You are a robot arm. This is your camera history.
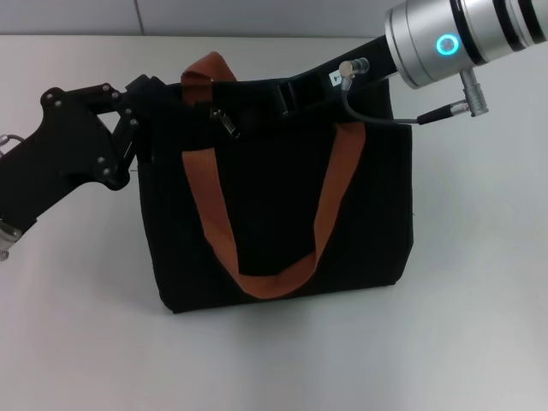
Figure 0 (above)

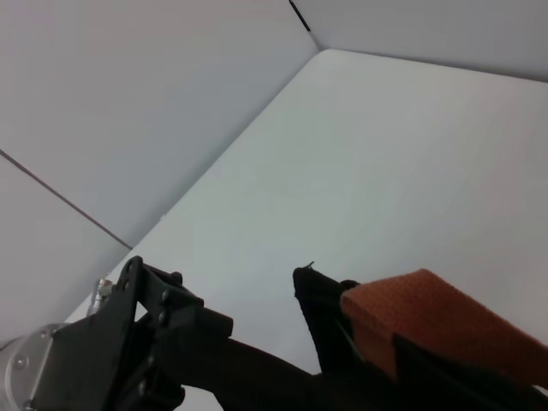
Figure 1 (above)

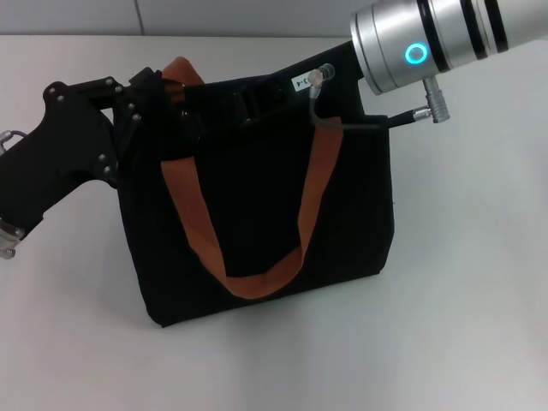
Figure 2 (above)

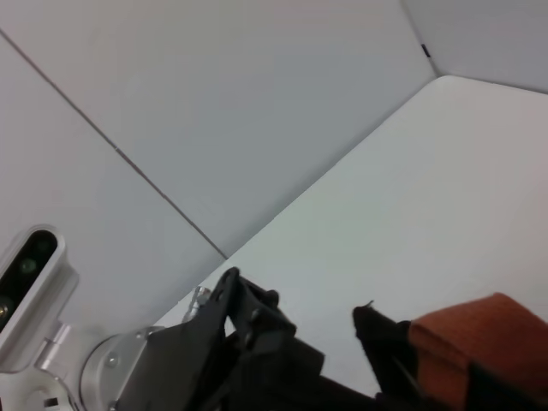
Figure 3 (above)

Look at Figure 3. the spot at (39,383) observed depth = 321 millimetres
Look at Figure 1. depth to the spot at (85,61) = 608 millimetres
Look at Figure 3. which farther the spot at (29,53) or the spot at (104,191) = the spot at (104,191)
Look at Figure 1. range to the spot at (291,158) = 659 millimetres
